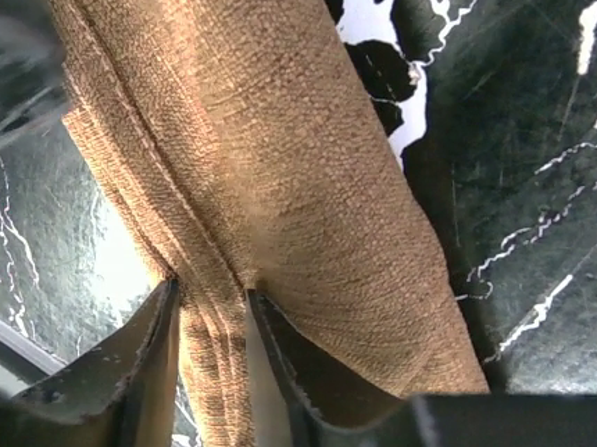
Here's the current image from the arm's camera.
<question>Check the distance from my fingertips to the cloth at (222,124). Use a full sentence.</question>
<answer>The straight-line distance between the gripper tips and the cloth is 0.06 meters.</answer>
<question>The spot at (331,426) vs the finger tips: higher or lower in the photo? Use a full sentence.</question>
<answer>The spot at (331,426) is lower in the photo.</answer>
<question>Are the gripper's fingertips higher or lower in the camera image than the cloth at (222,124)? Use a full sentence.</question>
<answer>The gripper's fingertips are lower in the camera image.</answer>
